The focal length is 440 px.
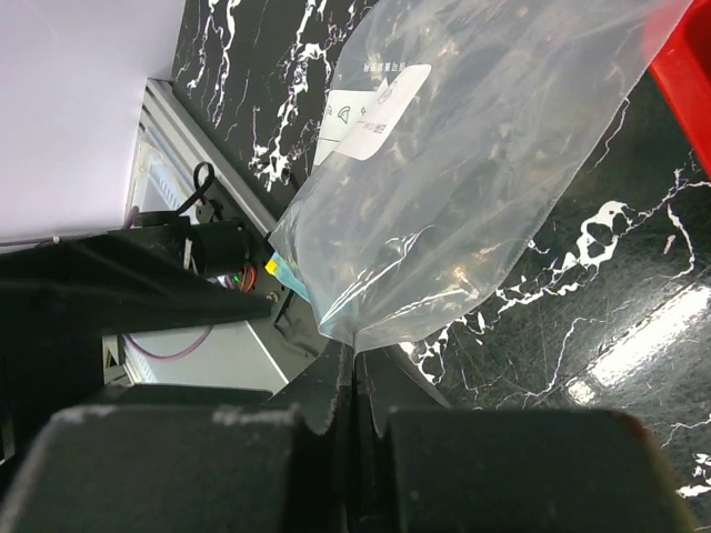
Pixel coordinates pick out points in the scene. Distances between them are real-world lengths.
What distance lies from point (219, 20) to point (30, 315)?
0.474m

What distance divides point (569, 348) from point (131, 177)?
0.702 m

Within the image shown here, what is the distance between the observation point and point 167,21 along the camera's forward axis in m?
0.566

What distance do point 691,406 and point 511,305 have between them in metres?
0.117

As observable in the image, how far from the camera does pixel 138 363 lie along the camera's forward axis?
0.842 m

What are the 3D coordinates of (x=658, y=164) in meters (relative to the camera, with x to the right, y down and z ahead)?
(0.166, -0.059, 0.239)

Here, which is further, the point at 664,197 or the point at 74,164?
the point at 74,164

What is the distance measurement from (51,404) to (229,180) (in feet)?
1.366

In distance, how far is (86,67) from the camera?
562 millimetres

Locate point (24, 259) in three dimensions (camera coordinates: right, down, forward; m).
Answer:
(-0.099, -0.004, 0.127)

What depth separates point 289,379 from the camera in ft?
0.300

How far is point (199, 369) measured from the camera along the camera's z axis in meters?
0.662

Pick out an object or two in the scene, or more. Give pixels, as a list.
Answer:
- bag (467,167)

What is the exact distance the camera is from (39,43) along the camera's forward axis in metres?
0.514

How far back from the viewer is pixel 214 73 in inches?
20.16

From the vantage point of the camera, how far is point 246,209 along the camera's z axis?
50.8 centimetres

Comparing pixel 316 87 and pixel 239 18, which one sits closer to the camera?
pixel 316 87

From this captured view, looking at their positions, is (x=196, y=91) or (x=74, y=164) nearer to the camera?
(x=196, y=91)
